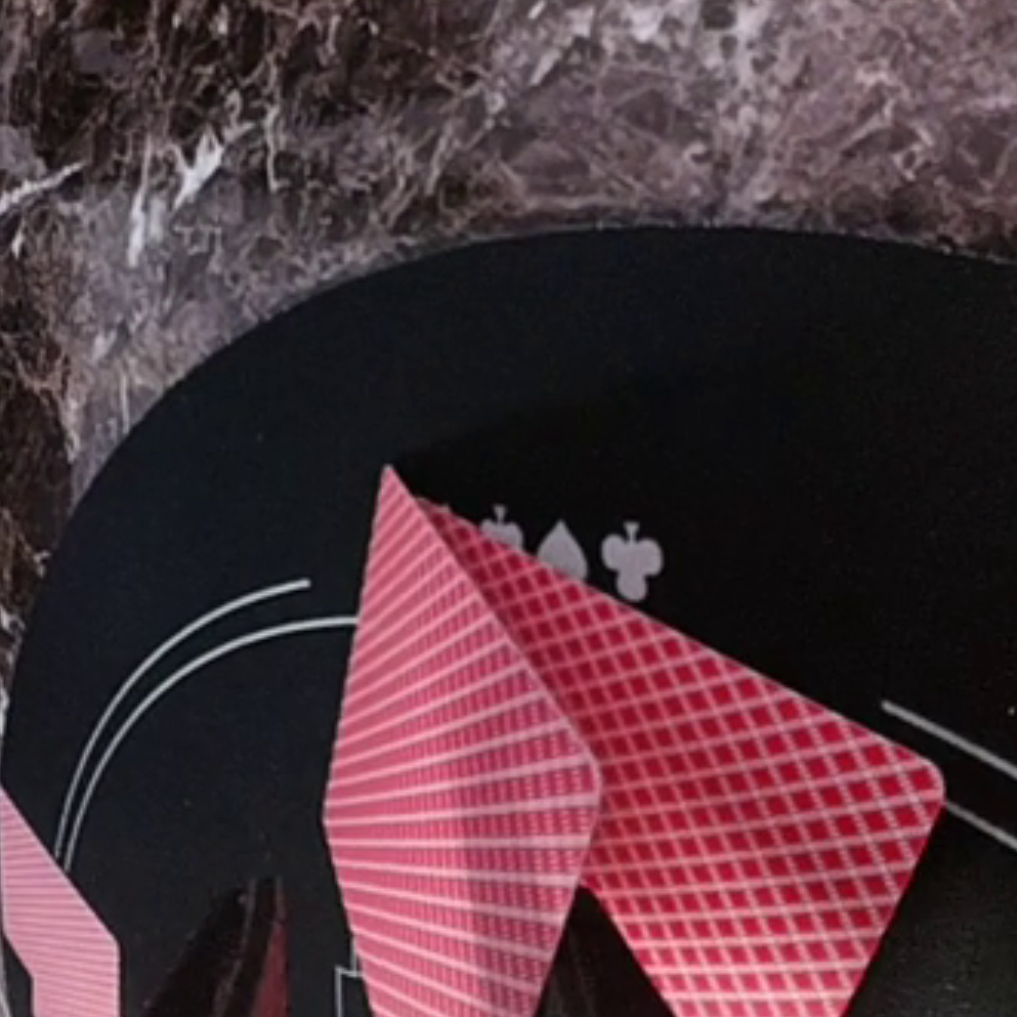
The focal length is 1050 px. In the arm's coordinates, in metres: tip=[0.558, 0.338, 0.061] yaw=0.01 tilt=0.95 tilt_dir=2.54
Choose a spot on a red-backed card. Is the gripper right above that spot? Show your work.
Red-backed card: at (754, 828)
Where the gripper would land: (484, 901)
Gap right in the image ≈ 0.019 m
Gap up in the image ≈ 0.007 m
Image right, in the arm's axes = (cos(yaw), sin(yaw)) = (cos(0.01), sin(0.01)) = (1.000, 0.010)
Image up, in the arm's axes = (-sin(yaw), cos(yaw)) = (-0.010, 1.000)
Move = gap right × image right + gap up × image up = 0.019 × (1.000, 0.010) + 0.007 × (-0.010, 1.000) = (0.019, 0.007) m
New position = tip + move = (0.558, 0.338) + (0.019, 0.007) = (0.577, 0.345) m
Distance to move = √(0.019² + 0.007²) = 0.02025 m
Lined up (within 0.02 m)? 0.02025 ≥ 0.02, so no
